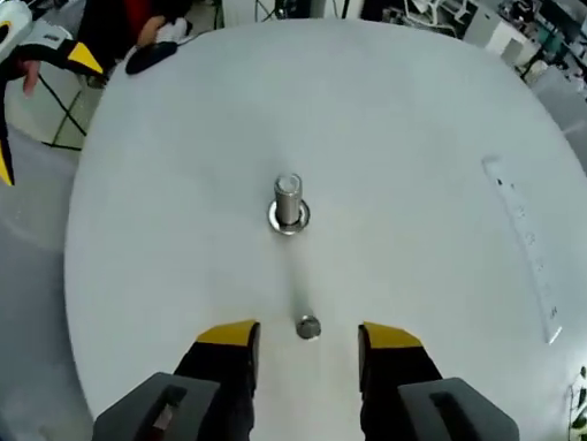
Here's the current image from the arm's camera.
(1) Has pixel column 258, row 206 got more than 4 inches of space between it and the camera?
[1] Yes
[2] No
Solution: [1]
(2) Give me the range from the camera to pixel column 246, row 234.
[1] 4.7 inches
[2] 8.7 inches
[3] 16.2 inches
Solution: [2]
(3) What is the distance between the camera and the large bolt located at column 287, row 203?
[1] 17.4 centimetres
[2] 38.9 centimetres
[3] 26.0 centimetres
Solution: [1]
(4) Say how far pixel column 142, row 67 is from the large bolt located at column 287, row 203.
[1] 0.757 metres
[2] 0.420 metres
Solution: [2]
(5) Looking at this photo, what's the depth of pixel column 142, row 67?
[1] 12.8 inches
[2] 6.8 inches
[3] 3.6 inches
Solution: [1]
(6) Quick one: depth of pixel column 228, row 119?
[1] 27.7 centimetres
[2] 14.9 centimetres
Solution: [1]
